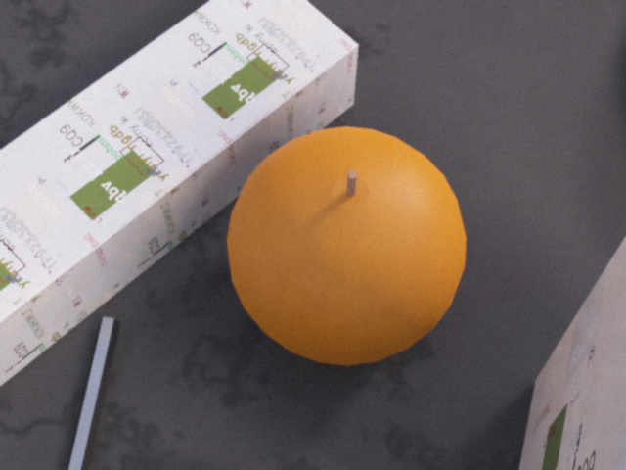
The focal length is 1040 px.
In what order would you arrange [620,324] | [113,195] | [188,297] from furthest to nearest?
[188,297] → [113,195] → [620,324]

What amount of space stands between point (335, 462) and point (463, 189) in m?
0.105

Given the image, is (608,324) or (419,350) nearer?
(608,324)

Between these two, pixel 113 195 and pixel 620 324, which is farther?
pixel 113 195

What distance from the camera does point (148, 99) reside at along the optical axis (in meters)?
0.331

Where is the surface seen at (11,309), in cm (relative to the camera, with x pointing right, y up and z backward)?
(-8.6, -2.1, -29.8)

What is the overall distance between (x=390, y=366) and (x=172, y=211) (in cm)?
8.5

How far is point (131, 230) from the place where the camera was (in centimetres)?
31.7

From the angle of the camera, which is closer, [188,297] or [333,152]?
[333,152]

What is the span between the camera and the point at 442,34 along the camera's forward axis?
38.8 cm

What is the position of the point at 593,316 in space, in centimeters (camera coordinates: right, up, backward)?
(6.8, -2.0, -25.3)

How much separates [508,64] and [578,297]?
0.094 meters

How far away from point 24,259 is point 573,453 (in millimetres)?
165

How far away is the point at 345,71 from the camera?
349mm

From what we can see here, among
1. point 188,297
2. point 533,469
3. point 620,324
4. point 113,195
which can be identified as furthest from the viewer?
point 188,297

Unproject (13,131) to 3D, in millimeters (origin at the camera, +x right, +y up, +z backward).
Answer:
(-106, 36, -367)

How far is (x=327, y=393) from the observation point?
0.326 metres

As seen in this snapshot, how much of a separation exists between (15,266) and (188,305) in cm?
5.9

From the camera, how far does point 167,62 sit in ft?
1.106

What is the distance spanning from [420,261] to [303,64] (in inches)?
3.49

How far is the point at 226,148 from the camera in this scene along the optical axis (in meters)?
0.324

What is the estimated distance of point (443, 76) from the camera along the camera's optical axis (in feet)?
1.246

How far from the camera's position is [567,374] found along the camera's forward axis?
0.883ft
